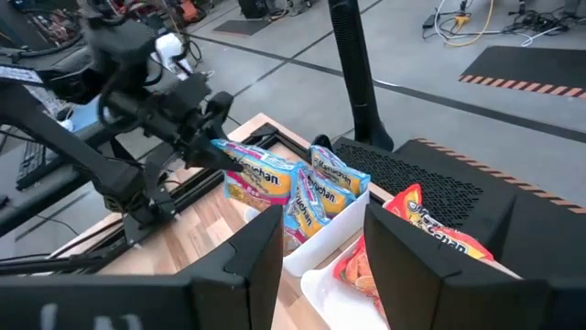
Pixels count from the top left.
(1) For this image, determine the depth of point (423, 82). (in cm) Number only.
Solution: 226.9
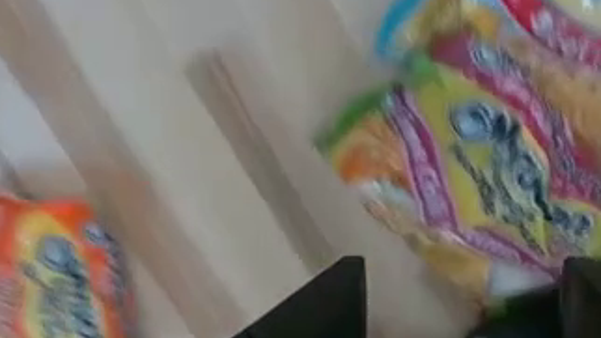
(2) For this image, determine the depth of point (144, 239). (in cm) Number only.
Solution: 36.6
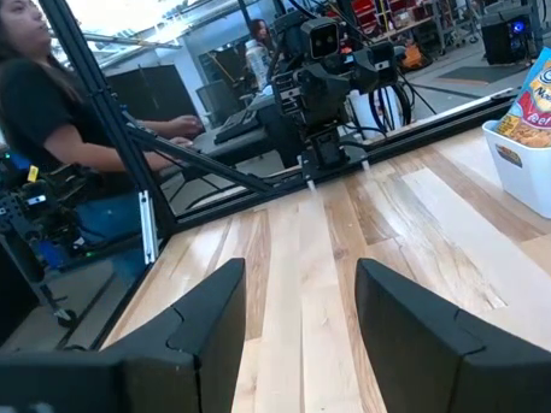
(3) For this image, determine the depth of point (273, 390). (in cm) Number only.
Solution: 30.4
